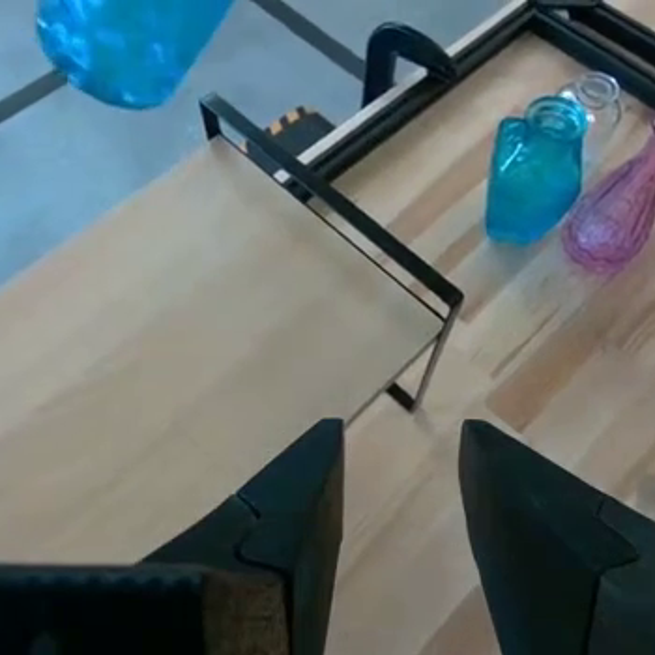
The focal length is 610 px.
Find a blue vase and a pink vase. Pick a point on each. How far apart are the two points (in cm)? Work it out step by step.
Blue vase: at (532, 193), depth ≈ 47.5 cm
Pink vase: at (611, 218), depth ≈ 49.4 cm
Difference in the image plane ≈ 7.2 cm
Depth difference = 49.4 − 47.5 = 1.9 cm
Total distance = √(difference in the image plane² + depth difference²) = √(7.2² + 1.9²) = 7.4 cm
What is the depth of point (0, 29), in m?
1.809
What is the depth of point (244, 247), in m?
0.360
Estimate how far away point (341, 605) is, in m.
0.414
